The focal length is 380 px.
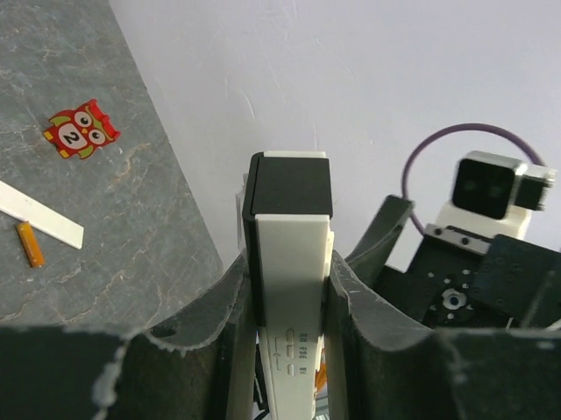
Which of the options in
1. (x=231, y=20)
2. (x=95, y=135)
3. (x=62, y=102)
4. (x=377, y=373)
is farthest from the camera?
(x=231, y=20)

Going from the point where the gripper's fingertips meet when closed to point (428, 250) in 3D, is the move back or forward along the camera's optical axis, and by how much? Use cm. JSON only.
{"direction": "forward", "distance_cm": 13.1}

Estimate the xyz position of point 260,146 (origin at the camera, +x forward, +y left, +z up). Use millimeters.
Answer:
(790, 40, 132)

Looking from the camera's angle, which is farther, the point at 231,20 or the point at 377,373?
the point at 231,20

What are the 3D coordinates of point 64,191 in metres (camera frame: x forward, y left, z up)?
(0.430, 0.241, 0.021)

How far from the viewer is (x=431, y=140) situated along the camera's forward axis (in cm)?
73.5

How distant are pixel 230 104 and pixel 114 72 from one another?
0.743 feet

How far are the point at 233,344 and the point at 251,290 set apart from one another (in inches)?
1.40

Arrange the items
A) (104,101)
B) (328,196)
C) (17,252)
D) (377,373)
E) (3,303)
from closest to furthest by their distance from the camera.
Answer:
(377,373)
(328,196)
(3,303)
(17,252)
(104,101)

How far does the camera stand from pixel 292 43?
751 millimetres

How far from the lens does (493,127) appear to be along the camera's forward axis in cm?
71.2

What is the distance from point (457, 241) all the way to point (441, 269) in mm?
23

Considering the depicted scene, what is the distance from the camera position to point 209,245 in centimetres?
74.8

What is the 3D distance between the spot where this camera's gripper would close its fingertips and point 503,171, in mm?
196

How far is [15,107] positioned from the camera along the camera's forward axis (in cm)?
40.9

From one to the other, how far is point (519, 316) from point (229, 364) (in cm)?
22.0

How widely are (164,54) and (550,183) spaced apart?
75.5cm

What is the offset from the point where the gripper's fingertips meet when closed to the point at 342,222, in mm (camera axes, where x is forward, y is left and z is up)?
(637, -125, -7)

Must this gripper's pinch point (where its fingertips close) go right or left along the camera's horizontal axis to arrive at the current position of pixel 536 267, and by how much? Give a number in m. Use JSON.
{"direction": "right", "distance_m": 0.158}

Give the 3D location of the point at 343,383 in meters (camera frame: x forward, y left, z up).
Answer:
(0.077, -0.013, -0.036)

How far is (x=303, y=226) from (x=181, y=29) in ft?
2.667

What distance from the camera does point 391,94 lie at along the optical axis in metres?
0.735

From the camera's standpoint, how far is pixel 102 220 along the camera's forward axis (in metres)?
0.470

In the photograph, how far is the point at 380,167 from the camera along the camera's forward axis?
759 millimetres

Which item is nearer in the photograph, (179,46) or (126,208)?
(126,208)

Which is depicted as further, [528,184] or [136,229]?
[136,229]

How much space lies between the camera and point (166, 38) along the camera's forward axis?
2.586 ft
